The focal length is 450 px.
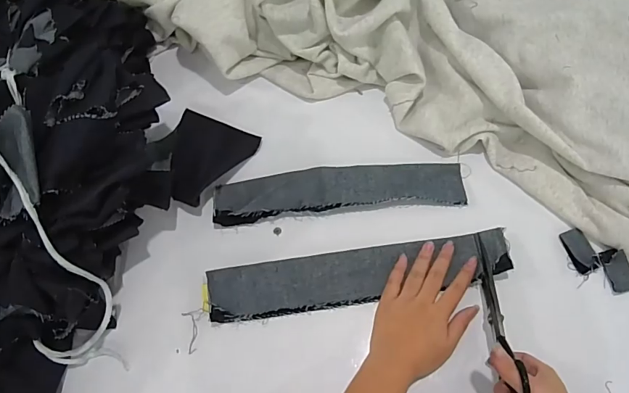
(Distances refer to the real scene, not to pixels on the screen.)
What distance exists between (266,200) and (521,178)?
32.8 cm

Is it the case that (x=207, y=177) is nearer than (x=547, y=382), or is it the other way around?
(x=547, y=382)

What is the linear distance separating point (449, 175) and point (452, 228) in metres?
0.08

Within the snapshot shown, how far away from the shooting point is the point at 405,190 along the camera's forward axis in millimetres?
544

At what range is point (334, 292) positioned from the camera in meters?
0.49

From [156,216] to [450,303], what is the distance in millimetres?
388

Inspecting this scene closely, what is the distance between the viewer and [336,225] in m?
0.54

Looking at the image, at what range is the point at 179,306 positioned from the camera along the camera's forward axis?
509 mm

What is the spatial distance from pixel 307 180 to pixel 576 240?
1.158 ft

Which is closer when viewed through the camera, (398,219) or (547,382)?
(547,382)

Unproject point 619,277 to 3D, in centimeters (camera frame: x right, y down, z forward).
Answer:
(38.8, 9.0, 46.8)

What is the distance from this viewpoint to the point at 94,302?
1.530 feet

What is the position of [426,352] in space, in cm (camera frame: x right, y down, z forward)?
(11.3, 15.8, 42.6)

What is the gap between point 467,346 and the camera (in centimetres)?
46.0

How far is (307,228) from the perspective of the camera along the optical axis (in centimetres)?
53.8

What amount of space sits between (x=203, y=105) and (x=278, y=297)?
0.33 m

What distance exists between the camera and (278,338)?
1.584 ft

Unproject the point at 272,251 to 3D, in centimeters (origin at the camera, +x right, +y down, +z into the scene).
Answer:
(-5.0, 6.4, 52.9)

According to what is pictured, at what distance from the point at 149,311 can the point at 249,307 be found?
134 mm

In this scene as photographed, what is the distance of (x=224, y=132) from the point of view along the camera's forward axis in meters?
0.63
